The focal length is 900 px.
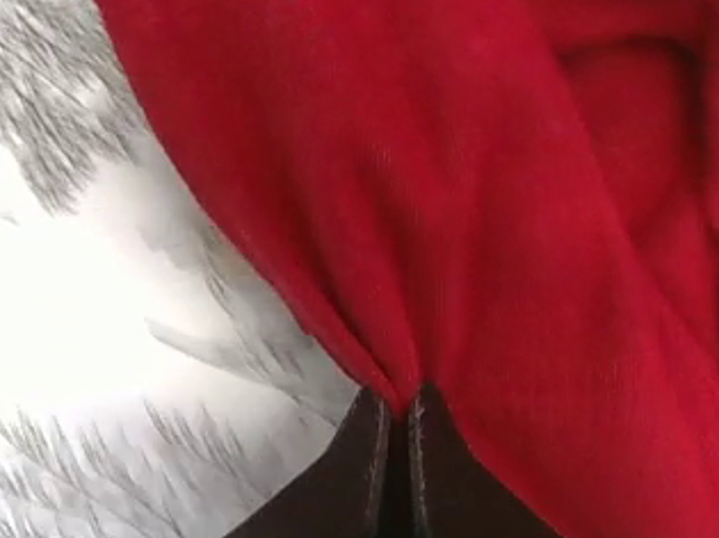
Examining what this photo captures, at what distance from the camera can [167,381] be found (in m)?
0.163

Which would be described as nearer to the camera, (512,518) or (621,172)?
(512,518)

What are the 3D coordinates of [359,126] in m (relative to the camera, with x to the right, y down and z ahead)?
(0.000, -0.021, 0.135)

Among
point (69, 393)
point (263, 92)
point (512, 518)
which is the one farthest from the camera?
point (69, 393)

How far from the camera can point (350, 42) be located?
5.34 inches

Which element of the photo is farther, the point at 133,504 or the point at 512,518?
the point at 133,504

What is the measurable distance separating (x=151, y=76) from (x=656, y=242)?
3.43 inches

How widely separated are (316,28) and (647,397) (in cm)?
7.7

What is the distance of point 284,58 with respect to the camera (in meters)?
0.135

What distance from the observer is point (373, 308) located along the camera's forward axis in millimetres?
137

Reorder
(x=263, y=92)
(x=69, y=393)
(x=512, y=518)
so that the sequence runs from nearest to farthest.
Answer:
(x=512, y=518)
(x=263, y=92)
(x=69, y=393)

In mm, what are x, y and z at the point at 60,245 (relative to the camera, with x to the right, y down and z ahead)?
(-52, -4, 160)

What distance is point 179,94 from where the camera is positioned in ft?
0.466

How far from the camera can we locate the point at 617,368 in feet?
0.459

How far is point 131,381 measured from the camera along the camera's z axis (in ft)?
0.534

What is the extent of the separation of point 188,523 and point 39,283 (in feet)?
0.167

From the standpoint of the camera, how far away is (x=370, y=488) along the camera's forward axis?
97 millimetres

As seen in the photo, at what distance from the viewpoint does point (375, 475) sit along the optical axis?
10.2 centimetres

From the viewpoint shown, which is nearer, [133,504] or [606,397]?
[606,397]

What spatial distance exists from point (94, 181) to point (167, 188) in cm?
1.3

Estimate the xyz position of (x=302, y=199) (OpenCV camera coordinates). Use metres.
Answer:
(-0.009, -0.011, 0.139)

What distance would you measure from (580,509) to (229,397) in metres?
0.065

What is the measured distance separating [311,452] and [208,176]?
5.5 cm
